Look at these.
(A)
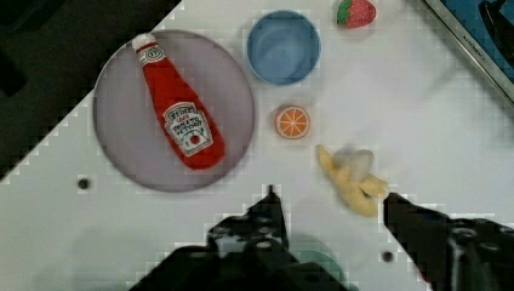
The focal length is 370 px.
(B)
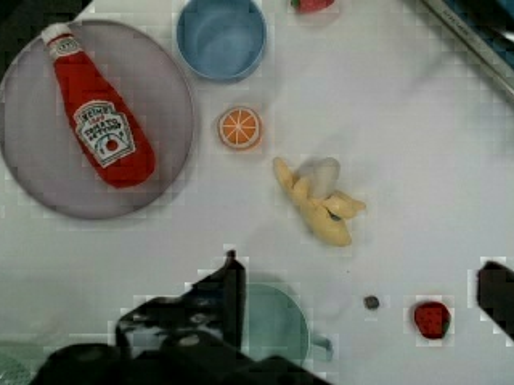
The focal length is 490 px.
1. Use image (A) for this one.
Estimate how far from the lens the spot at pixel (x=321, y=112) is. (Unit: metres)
0.587 meters
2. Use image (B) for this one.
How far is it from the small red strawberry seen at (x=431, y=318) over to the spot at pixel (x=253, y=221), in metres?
0.246 meters
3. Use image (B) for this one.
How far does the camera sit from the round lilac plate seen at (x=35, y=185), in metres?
0.589 meters
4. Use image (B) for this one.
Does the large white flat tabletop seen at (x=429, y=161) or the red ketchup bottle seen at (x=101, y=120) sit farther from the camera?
The large white flat tabletop
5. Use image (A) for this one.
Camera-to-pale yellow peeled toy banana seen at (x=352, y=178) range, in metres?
0.572 meters
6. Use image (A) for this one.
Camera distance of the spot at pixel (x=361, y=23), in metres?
0.586 meters
